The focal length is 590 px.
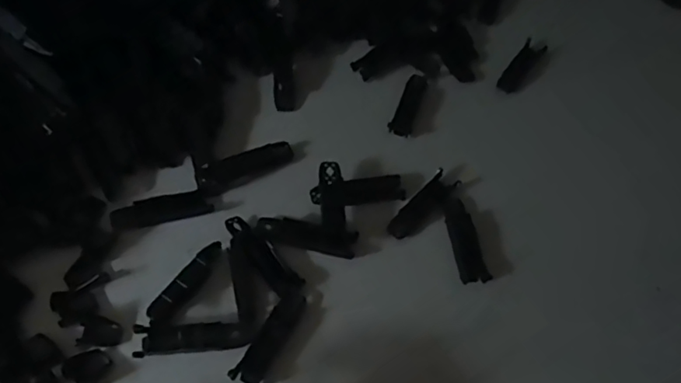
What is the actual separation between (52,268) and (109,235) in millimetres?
39

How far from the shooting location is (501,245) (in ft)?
1.30

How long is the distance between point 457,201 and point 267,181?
132 mm

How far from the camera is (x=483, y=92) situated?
483 millimetres

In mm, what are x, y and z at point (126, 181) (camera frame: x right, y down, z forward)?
(-145, -7, 390)

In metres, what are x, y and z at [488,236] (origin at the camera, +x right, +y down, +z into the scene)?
(0.098, 0.030, 0.395)

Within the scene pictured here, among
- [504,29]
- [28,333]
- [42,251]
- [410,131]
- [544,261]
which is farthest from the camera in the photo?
[504,29]

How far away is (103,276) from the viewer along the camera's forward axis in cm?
35.1

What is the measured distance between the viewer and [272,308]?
1.144 feet

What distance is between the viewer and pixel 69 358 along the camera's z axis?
0.32 metres

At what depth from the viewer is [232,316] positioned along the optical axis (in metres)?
0.34

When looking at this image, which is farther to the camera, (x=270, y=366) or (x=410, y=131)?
(x=410, y=131)

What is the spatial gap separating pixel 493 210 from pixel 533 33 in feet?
0.68

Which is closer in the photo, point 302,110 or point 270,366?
point 270,366

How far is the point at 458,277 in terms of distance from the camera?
37.9cm

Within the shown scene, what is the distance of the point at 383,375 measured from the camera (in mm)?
326

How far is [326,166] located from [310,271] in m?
0.07

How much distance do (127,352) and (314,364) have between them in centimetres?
10.7

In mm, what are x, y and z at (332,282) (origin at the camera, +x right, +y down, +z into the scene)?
(-5, 57, 363)

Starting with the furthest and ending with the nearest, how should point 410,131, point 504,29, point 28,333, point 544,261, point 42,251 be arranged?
1. point 504,29
2. point 410,131
3. point 544,261
4. point 42,251
5. point 28,333

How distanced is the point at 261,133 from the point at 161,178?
8.0 centimetres

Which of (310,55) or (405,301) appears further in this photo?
(310,55)

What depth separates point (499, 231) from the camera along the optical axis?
0.40 m
